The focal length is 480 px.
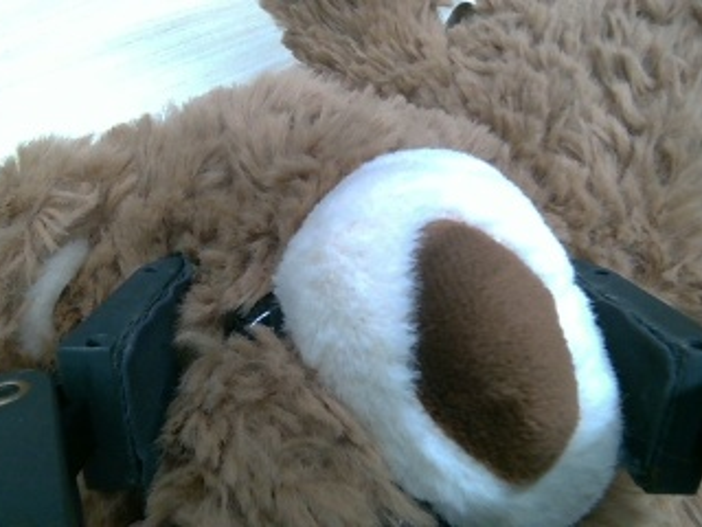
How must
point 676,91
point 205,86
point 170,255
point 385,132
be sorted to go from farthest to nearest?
point 205,86 > point 676,91 > point 385,132 > point 170,255

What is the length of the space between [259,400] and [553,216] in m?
0.10

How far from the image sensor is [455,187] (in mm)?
85

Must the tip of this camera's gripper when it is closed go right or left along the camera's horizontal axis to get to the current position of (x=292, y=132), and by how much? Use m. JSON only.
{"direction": "left", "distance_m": 0.019}

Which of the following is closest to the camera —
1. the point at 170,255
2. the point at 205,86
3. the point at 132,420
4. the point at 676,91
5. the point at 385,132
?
the point at 132,420

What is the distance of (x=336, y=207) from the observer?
0.282ft

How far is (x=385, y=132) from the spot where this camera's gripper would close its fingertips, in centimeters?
4.1

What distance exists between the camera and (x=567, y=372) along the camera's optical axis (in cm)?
7.4

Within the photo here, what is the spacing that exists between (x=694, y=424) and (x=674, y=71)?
0.14 metres

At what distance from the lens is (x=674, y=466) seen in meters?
0.07

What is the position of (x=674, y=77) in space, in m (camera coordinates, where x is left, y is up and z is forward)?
(-0.108, 0.062, 0.164)

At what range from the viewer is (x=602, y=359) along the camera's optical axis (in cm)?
8.0

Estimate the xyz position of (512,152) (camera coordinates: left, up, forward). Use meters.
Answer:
(-0.051, 0.035, 0.153)

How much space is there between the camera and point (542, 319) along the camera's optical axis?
7.6 cm

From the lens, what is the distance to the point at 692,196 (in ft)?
0.49

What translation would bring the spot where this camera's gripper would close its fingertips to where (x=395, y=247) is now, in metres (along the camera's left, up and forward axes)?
(-0.003, 0.009, -0.033)

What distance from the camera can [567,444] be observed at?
72 millimetres

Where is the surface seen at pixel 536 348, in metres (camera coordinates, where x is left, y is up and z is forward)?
(-0.028, -0.013, 0.073)

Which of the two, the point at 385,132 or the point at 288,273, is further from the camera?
the point at 385,132

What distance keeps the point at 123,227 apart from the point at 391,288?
65 millimetres

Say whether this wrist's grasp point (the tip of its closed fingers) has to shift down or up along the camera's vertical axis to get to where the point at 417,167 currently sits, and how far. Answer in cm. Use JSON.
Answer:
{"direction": "up", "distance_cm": 2.4}

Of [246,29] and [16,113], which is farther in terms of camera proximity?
[246,29]

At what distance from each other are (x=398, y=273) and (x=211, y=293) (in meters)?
0.04

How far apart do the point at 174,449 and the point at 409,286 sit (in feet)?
0.15

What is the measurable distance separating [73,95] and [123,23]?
42 millimetres

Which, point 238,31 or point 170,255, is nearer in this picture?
point 170,255

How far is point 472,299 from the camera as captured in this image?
0.247 ft
